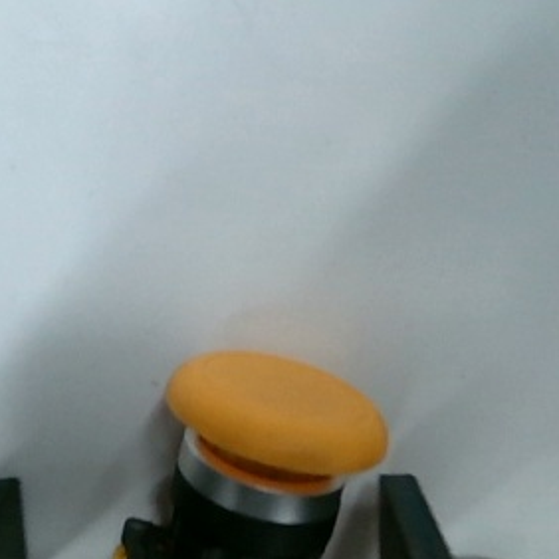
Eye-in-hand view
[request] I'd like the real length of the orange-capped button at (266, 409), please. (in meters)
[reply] 0.042
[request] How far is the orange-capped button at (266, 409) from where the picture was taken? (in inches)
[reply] 5.3
